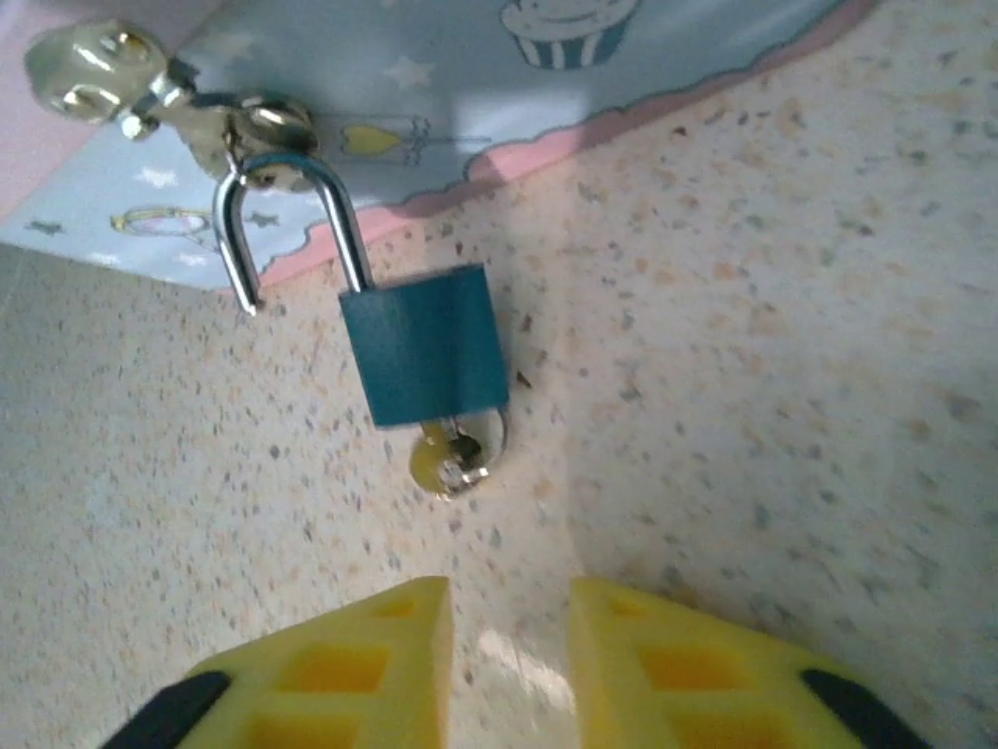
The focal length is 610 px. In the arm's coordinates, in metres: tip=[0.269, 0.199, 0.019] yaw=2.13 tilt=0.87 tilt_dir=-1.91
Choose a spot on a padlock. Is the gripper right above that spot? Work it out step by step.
Padlock: at (424, 344)
Spot straight below the gripper: (549, 597)
Error right in the picture: about -0.009 m
Error up in the picture: about 0.041 m
Picture right, in the arm's axes = (cos(yaw), sin(yaw)) = (cos(2.13), sin(2.13)) = (-0.531, 0.848)
Picture up, in the arm's axes = (-sin(yaw), cos(yaw)) = (-0.848, -0.531)
Move = error right * picture right + error up * picture up = -0.009 * (-0.531, 0.848) + 0.041 * (-0.848, -0.531) = (-0.030, -0.029) m
New position = tip + move = (0.269, 0.199) + (-0.030, -0.029) = (0.239, 0.170) m
Distance to move = sqrt((-0.030)^2 + (-0.029)^2) = 0.042 m
Lined up (within 0.02 m)? 0.042 >= 0.02, so no
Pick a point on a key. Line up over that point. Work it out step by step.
Key: at (452, 456)
Spot straight below the gripper: (549, 597)
Error right in the picture: about -0.016 m
Error up in the picture: about 0.024 m
Picture right, in the arm's axes = (cos(yaw), sin(yaw)) = (cos(2.13), sin(2.13)) = (-0.531, 0.848)
Picture up, in the arm's axes = (-sin(yaw), cos(yaw)) = (-0.848, -0.531)
Move = error right * picture right + error up * picture up = -0.016 * (-0.531, 0.848) + 0.024 * (-0.848, -0.531) = (-0.012, -0.026) m
New position = tip + move = (0.269, 0.199) + (-0.012, -0.026) = (0.257, 0.173) m
Distance to move = sqrt((-0.012)^2 + (-0.026)^2) = 0.029 m
Lined up before the move (within 0.02 m)? 0.029 >= 0.02, so no
